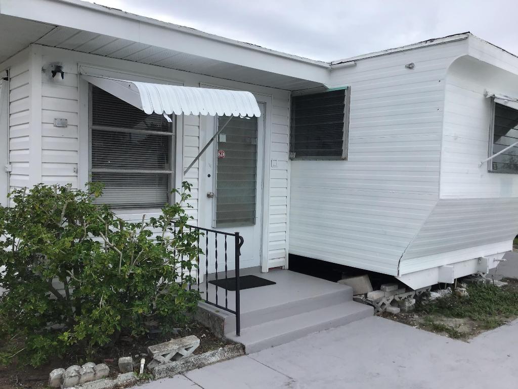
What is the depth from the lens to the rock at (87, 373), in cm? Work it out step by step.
Edges: (95, 365), (80, 383)
Actual size across the line of sight ≈ 16.0 cm
Size in pixels = √((95 - 80)² + (383 - 365)²) = 23 px
Focal length ≈ 460 px
Depth = focal length · actual size / size in pixels = 460 · 16.0 / 23 = 320.0 cm
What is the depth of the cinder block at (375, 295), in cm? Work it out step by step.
Edges: (366, 297), (385, 294)
Actual size across the line of sight ≈ 20.6 cm
Size in pixels = √((385 - 366)² + (297 - 294)²) = 19 px
Depth = focal length · actual size / size in pixels = 460 · 20.6 / 19 = 498.7 cm
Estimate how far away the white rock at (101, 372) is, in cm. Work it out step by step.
Edges: (101, 363), (101, 379)
Actual size across the line of sight ≈ 10.9 cm
Size in pixels = 379 - 363 = 16 px
Depth = focal length · actual size / size in pixels = 460 · 10.9 / 16 = 313.4 cm
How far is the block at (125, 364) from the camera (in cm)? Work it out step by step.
Edges: (125, 356), (125, 373)
Actual size across the line of sight ≈ 12.1 cm
Size in pixels = 373 - 356 = 17 px
Depth = focal length · actual size / size in pixels = 460 · 12.1 / 17 = 327.4 cm
